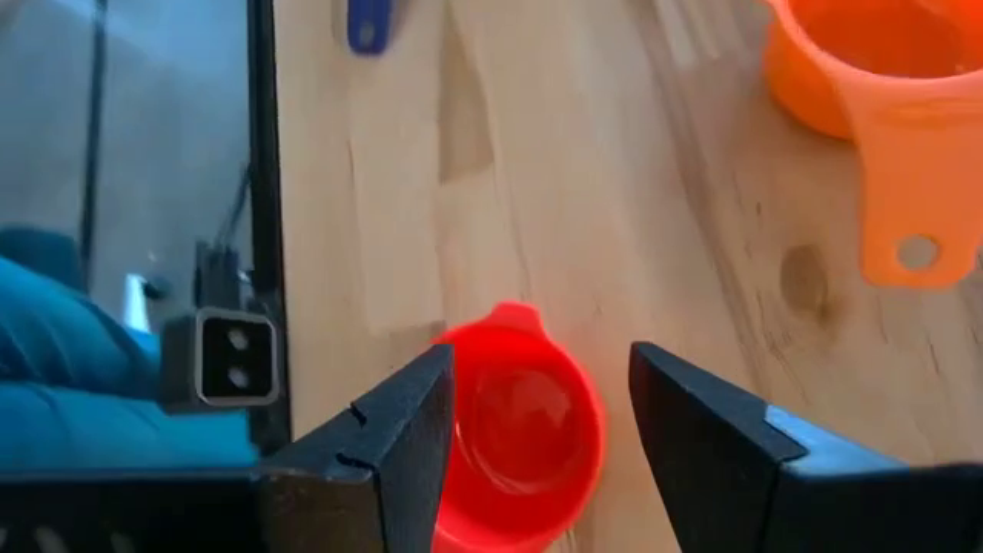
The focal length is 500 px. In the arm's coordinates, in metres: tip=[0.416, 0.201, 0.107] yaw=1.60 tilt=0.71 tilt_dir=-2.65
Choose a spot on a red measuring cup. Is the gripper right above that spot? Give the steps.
Red measuring cup: at (527, 444)
Going straight down, the gripper lands at: (624, 387)
Offset right in the image ≈ -0.039 m
Offset up in the image ≈ -0.023 m
Image right, in the arm's axes = (cos(yaw), sin(yaw)) = (cos(1.60), sin(1.60)) = (-0.029, 1.000)
Image up, in the arm's axes = (-sin(yaw), cos(yaw)) = (-1.000, -0.029)
Move = offset right × image right + offset up × image up = -0.039 × (-0.029, 1.000) + (-0.023) × (-1.000, -0.029) = (0.024, -0.038) m
Goal = tip + move = (0.416, 0.201) + (0.024, -0.038) = (0.440, 0.163) m
Length of the move = √(0.024² + (-0.038)²) = 0.045 m
Lined up (within 0.02 m)? 0.045 ≥ 0.02, so no
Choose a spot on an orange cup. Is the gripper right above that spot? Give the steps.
Orange cup: at (896, 43)
Going straight down, the gripper lands at: (624, 387)
Offset right in the image ≈ 0.119 m
Offset up in the image ≈ 0.136 m
Image right, in the arm's axes = (cos(yaw), sin(yaw)) = (cos(1.60), sin(1.60)) = (-0.029, 1.000)
Image up, in the arm's axes = (-sin(yaw), cos(yaw)) = (-1.000, -0.029)
Move = offset right × image right + offset up × image up = 0.119 × (-0.029, 1.000) + 0.136 × (-1.000, -0.029) = (-0.139, 0.115) m
Goal = tip + move = (0.416, 0.201) + (-0.139, 0.115) = (0.277, 0.316) m
Length of the move = √((-0.139)² + 0.115²) = 0.180 m
Lined up (within 0.02 m)? 0.180 ≥ 0.02, so no
